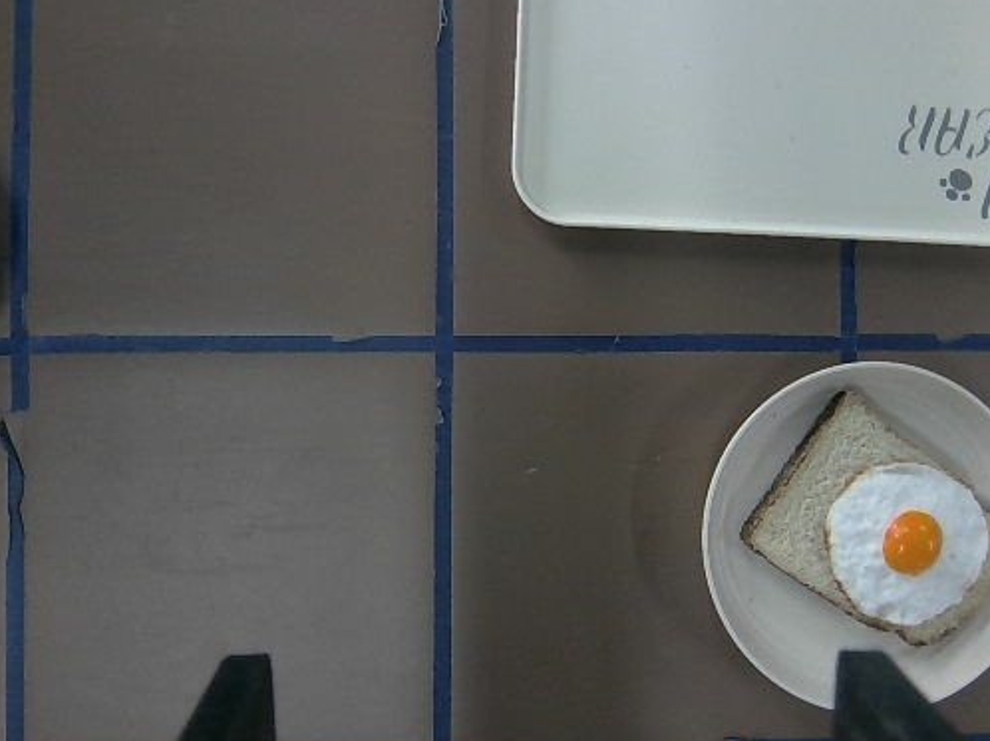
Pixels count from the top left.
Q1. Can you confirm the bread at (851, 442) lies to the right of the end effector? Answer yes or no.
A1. Yes.

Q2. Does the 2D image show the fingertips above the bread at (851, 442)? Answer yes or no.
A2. No.

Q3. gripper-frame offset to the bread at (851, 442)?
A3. Right: 7.8 in, down: 1.5 in, forward: 14.3 in.

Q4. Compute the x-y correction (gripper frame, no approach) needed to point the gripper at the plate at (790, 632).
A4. Right: 6.6 in, down: 5.8 in.

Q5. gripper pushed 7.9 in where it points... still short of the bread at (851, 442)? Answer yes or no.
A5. Yes.

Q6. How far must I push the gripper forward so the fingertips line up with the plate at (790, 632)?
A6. 14.1 in.

